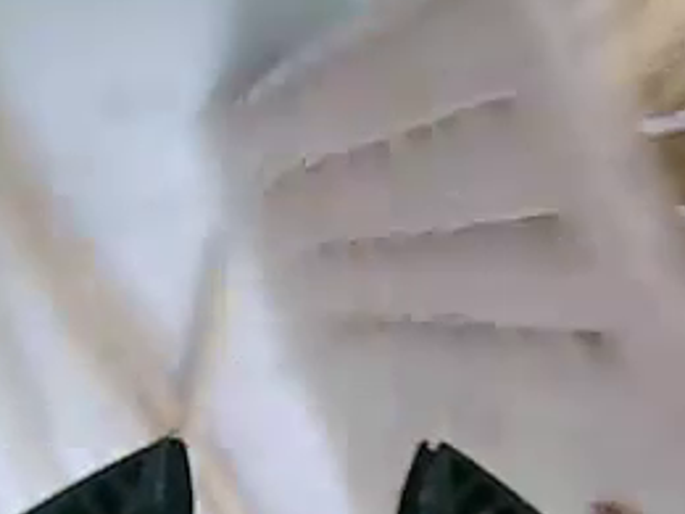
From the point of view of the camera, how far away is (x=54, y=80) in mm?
257

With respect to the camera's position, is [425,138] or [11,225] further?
[11,225]

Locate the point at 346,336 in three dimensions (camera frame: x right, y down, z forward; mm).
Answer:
(1, 17, 250)

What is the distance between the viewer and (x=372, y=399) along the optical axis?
9.94 inches

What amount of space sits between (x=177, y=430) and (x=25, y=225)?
5.7 cm

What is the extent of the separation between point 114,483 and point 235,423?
149mm

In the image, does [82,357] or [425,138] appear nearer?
[425,138]

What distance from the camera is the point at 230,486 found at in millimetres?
268

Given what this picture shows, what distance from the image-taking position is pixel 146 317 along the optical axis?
262mm

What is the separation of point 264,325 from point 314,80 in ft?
0.247

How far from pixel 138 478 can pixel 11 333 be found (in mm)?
139

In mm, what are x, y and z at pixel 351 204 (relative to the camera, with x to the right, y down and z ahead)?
(2, -10, 219)

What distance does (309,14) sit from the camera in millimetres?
276

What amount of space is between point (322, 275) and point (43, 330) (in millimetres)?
63

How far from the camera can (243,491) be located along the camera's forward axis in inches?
10.61

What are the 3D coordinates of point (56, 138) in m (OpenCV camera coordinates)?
(-0.063, -0.026, 0.256)

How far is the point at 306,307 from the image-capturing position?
266mm

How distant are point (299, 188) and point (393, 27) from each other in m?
0.069

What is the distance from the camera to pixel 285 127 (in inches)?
9.29

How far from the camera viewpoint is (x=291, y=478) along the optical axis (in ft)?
0.896
